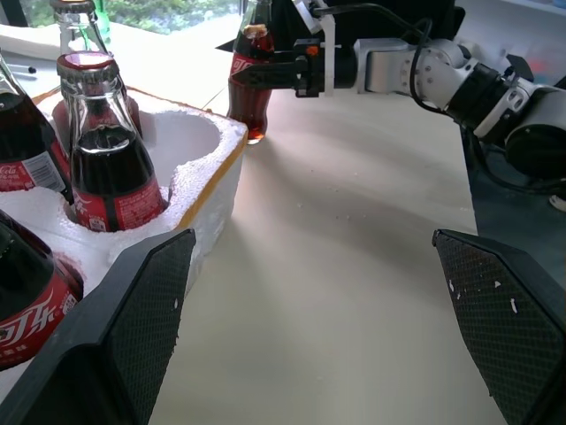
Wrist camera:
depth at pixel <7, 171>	8.6 inches
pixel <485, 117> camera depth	13.5 inches
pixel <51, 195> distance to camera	8.8 inches
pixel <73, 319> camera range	2.4 inches
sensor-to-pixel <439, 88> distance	14.0 inches
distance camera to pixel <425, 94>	14.5 inches
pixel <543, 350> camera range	2.4 inches
